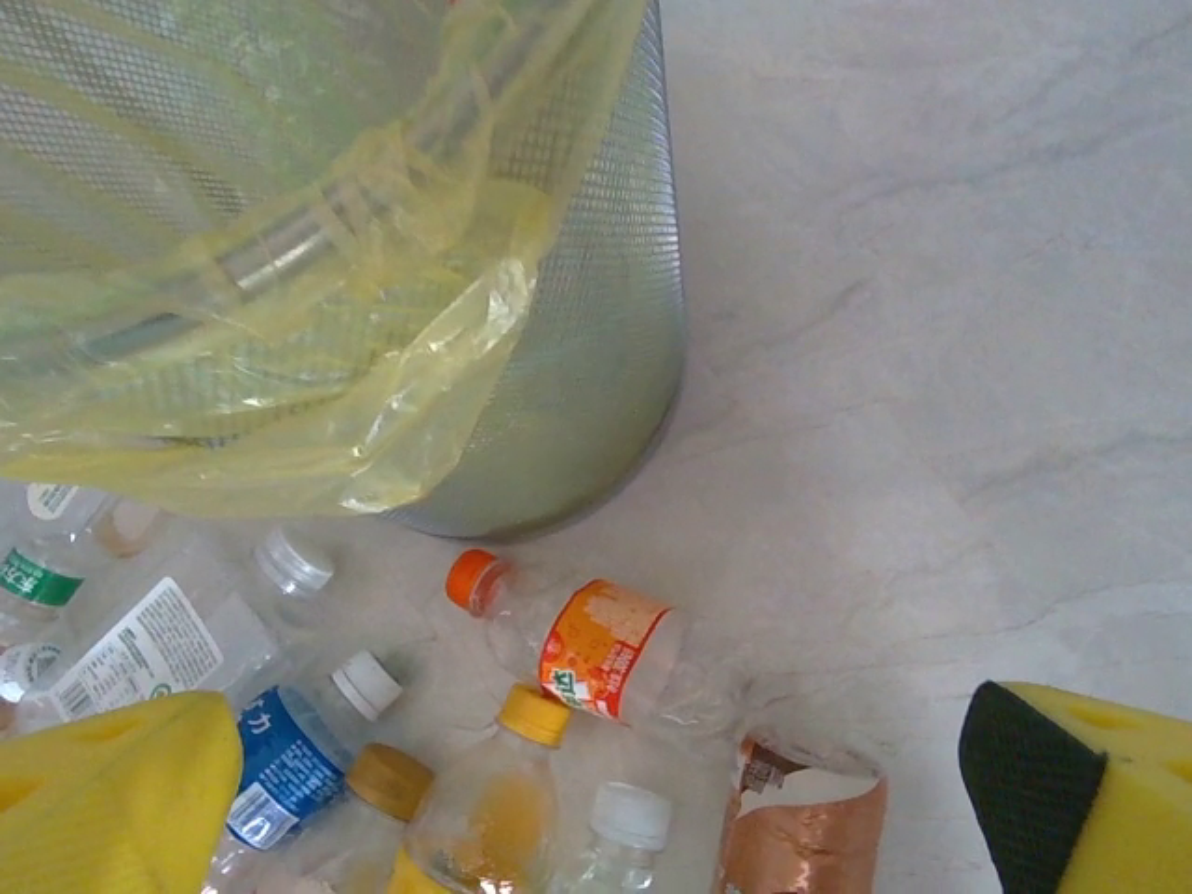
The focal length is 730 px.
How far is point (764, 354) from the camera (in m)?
0.393
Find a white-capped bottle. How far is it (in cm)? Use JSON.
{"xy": [200, 615], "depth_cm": 36.5}
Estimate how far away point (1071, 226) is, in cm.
37.8
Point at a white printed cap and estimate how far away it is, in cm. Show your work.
Position in the image: (630, 814)
Opposite edges: (595, 805), (668, 827)
Size in pixels = sqrt((668 - 595)**2 + (827 - 805)**2) = 76 px
Real size ~ 3.2 cm
Distance from the camera = focal length * real size / size in pixels = 730 * 3.2 / 76 = 30.7 cm
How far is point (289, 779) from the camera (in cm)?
32.3
